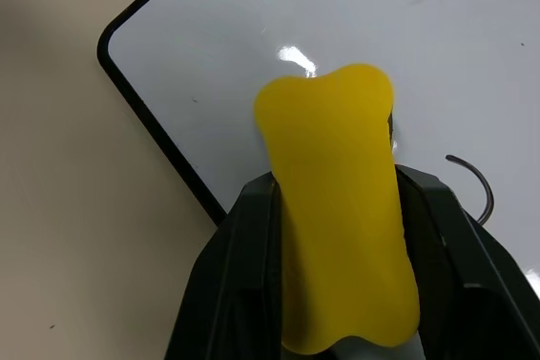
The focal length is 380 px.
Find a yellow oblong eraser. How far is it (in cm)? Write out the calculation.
Location: (348, 281)
Edge pixels: (320, 76), (352, 334)
Apparent size = sqrt((352 - 320)**2 + (334 - 76)**2) = 260 px
Actual size ~ 6.0 cm
Depth = focal length * actual size / apparent size = 380 * 6.0 / 260 = 8.8 cm
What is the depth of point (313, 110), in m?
0.09
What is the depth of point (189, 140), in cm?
11.3
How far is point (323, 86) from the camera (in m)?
0.09
